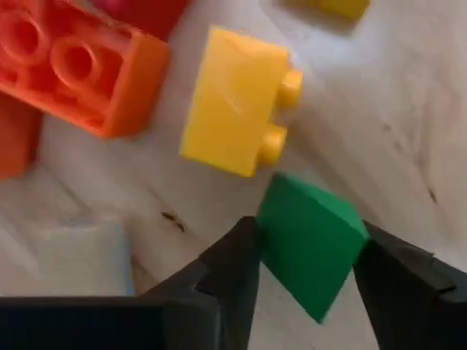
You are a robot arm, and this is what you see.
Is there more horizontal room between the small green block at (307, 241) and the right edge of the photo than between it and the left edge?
No.
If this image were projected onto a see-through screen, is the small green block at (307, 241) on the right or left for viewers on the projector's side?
Right.
